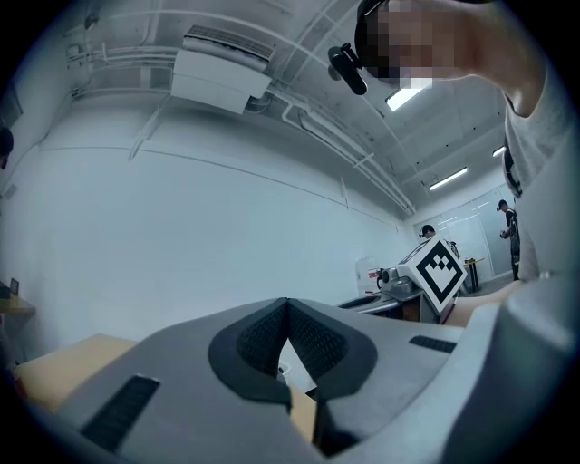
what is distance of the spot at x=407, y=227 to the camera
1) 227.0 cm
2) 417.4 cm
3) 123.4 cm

2) 417.4 cm

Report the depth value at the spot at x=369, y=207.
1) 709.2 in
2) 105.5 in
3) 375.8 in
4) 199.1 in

2) 105.5 in

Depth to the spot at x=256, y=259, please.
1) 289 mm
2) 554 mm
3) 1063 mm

3) 1063 mm

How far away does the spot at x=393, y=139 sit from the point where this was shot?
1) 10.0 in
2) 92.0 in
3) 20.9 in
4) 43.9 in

2) 92.0 in

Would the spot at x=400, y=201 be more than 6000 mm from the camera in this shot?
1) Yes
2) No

2) No

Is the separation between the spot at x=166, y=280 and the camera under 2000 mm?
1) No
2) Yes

2) Yes

